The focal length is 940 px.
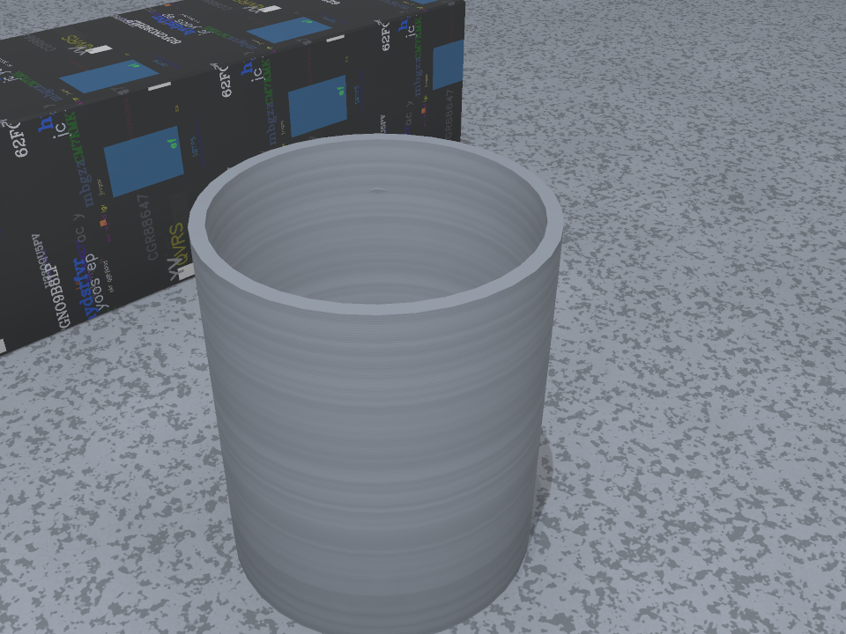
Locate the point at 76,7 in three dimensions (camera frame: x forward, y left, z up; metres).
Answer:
(0.543, 0.201, 0.179)

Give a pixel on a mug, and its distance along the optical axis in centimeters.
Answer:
(383, 398), 15.6 centimeters

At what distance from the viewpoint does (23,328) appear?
271 millimetres

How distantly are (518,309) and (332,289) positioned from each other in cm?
7.2

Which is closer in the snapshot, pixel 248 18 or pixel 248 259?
pixel 248 259

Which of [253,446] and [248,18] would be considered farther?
[248,18]

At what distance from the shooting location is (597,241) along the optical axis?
0.329 metres

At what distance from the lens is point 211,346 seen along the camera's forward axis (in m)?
0.171

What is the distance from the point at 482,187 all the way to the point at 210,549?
102mm

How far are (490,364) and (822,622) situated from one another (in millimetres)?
100

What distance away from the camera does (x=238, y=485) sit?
187 mm

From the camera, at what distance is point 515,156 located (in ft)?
1.263

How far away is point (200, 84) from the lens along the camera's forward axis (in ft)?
0.906

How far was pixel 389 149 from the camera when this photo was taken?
20.1cm

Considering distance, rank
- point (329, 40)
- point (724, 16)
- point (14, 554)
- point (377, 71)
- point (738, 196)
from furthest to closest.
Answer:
point (724, 16)
point (738, 196)
point (377, 71)
point (329, 40)
point (14, 554)

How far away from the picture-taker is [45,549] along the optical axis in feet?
0.696

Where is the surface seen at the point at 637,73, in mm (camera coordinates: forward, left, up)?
(465, -106, 121)

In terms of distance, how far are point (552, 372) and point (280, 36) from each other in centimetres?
13.8
